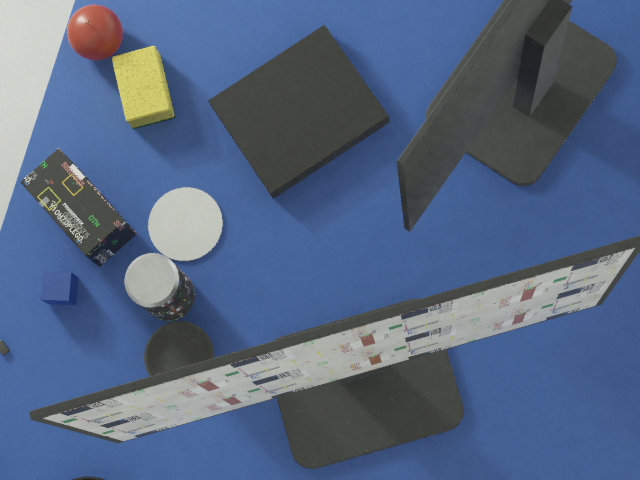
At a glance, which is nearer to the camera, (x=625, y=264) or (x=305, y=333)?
(x=305, y=333)

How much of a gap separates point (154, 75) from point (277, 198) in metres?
0.225

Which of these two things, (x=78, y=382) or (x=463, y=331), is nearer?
(x=463, y=331)

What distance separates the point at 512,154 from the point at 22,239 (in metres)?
0.642

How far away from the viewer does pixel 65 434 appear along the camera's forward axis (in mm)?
1779

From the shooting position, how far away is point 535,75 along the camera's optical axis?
1643 millimetres

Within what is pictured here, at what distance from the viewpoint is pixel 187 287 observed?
1743 millimetres

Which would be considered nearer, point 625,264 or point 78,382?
point 625,264

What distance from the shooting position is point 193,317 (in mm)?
1796

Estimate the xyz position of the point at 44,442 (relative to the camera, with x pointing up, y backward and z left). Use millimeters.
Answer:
(-255, -1779, 347)

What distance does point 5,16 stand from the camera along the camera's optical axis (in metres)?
2.717

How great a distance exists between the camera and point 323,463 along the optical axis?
1735 millimetres

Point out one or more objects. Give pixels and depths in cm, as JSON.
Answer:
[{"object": "coaster", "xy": [185, 224], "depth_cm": 181.7}, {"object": "monitor", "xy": [521, 114], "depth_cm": 180.3}]

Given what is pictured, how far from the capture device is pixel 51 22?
2.706 metres

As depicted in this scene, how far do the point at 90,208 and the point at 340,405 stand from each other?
0.396 m

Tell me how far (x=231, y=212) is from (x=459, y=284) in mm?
307

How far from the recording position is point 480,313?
1.409 meters

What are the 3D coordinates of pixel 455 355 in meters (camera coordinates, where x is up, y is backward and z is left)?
(-0.144, -1.758, -0.169)
